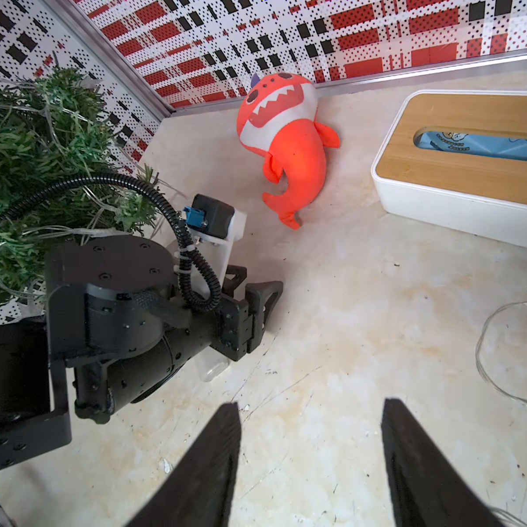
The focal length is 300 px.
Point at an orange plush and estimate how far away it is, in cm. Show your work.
Location: (279, 130)
Edges: (265, 76), (313, 200)
Apparent span = sqrt((313 - 265)^2 + (200 - 76)^2) = 133 px
True span ≈ 18.0 cm
Distance from the camera = focal length * true span / apparent span = 300 * 18.0 / 133 = 40.6 cm
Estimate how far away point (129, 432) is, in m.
0.385
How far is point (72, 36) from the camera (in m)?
0.593
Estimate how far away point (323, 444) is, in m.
0.290
